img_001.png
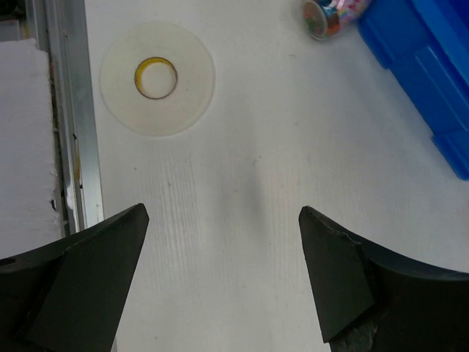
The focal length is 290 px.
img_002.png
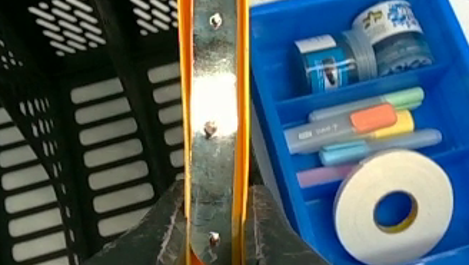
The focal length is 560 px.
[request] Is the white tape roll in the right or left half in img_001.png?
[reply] left
